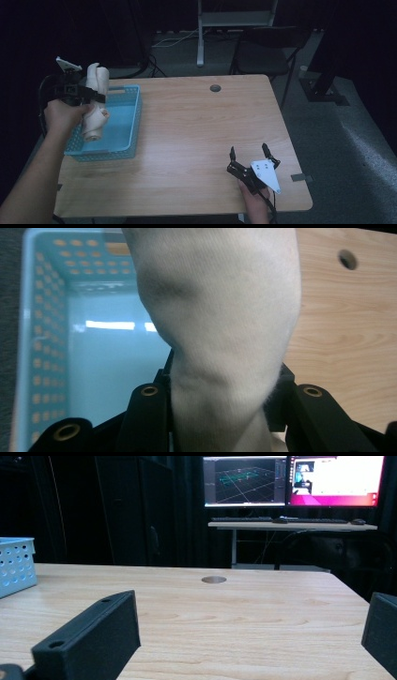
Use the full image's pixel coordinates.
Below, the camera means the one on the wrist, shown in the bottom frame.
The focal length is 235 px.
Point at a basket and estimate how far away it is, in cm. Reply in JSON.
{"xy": [16, 564], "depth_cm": 37.7}
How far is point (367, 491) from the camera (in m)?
1.556
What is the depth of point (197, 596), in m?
0.376
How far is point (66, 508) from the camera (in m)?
1.300
